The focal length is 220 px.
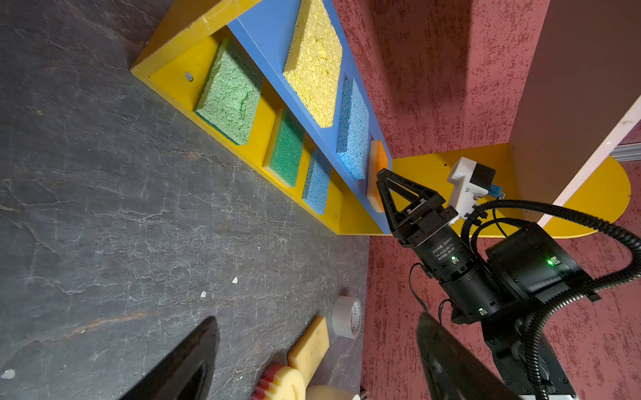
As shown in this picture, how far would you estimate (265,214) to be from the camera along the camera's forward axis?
383mm

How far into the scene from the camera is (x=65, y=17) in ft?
0.620

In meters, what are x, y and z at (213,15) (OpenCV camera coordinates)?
(-0.075, -0.123, 0.162)

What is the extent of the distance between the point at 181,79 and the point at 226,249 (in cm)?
20.3

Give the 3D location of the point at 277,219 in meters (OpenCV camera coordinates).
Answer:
(-0.073, 0.035, 0.410)

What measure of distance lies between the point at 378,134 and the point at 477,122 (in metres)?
0.363

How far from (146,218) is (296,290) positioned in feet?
0.968

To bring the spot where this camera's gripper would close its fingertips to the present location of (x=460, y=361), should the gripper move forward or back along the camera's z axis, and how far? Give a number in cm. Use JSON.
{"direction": "back", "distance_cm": 2.6}

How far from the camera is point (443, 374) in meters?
0.077

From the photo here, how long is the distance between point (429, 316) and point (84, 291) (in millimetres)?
262

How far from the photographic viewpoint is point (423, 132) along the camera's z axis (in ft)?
2.356

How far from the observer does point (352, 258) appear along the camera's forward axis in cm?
71.5

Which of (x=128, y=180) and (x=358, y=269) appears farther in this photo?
(x=358, y=269)

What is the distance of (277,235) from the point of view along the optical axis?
405 millimetres

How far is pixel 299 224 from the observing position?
0.471 m

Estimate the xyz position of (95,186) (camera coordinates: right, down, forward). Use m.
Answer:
(-0.197, -0.010, 0.199)

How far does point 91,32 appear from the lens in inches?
7.97

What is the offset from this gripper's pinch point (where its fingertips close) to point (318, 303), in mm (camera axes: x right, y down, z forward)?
(3, 174, 423)

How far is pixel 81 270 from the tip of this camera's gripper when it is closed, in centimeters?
21.8

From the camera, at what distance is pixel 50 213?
0.575 feet

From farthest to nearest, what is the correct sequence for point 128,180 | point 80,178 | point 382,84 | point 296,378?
point 382,84
point 296,378
point 128,180
point 80,178

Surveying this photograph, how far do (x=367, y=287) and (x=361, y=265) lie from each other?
0.146 metres

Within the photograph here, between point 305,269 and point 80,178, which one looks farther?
point 305,269

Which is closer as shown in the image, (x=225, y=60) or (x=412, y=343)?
(x=225, y=60)

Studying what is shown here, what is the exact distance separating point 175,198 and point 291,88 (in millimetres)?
174

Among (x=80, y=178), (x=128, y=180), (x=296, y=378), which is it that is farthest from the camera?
(x=296, y=378)

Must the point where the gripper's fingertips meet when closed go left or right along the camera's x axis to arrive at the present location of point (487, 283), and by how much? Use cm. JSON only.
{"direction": "right", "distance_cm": 19.8}
